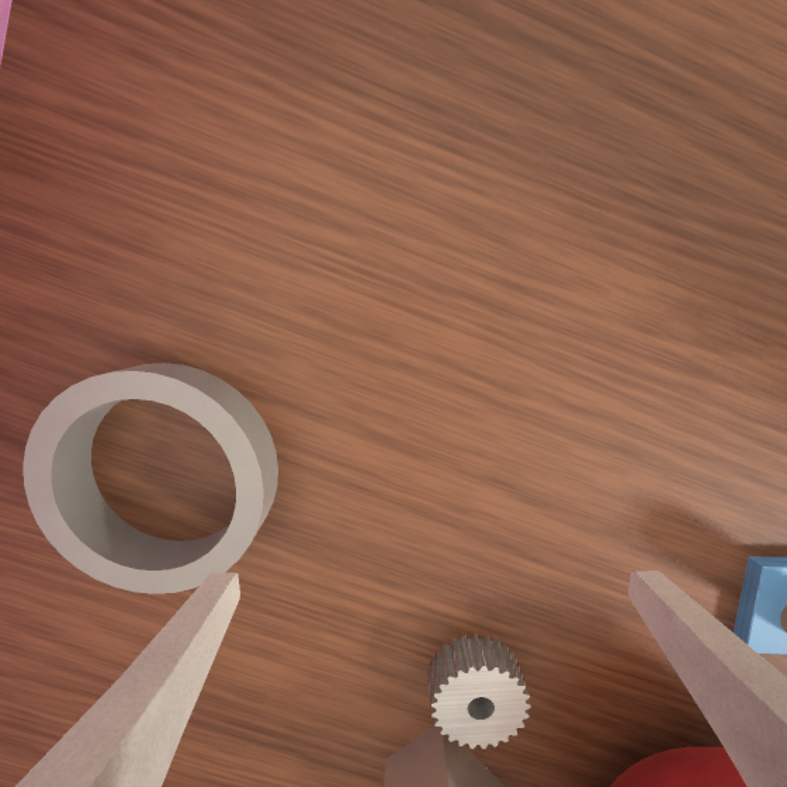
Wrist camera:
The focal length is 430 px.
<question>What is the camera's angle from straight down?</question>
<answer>12°</answer>
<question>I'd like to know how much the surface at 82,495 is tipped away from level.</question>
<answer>90°</answer>
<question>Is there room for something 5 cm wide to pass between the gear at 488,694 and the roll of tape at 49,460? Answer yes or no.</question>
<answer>yes</answer>
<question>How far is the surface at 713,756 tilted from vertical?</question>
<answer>36°</answer>
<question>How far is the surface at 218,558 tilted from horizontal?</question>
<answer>1°</answer>
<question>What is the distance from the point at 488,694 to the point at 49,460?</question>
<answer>22 cm</answer>
